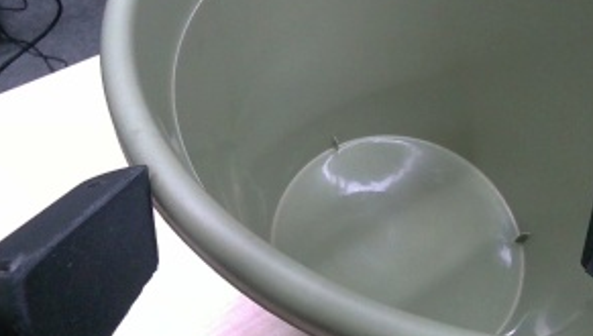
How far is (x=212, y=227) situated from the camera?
8.7cm

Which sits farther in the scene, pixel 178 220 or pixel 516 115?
pixel 516 115

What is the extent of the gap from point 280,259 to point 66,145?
1.072 feet

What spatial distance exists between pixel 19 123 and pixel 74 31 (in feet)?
4.143

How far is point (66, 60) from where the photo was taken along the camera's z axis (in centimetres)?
139.7

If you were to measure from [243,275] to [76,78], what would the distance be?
1.225 ft

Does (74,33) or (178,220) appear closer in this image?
(178,220)

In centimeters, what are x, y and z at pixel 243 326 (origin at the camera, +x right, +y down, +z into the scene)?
(-3.1, 9.5, 27.2)

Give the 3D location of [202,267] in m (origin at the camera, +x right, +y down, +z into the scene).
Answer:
(-0.060, 0.064, 0.295)

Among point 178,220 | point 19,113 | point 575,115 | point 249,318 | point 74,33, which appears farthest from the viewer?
point 74,33

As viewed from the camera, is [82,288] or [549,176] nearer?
[82,288]

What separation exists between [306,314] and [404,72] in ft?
0.530

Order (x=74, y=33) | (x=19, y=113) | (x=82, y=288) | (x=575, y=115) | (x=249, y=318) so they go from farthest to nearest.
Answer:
(x=74, y=33) > (x=19, y=113) > (x=249, y=318) > (x=575, y=115) > (x=82, y=288)

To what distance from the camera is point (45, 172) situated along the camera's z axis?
34.5cm

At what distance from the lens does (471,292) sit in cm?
19.5

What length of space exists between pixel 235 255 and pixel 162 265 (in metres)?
0.231

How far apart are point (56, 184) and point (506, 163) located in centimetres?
30.7

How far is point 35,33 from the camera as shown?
1467 mm

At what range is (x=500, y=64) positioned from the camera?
0.659 feet

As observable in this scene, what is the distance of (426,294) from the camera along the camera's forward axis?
19.7cm

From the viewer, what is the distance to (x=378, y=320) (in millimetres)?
76

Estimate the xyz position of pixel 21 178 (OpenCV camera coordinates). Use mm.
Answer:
(-203, 7, 344)

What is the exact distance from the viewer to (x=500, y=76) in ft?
0.665
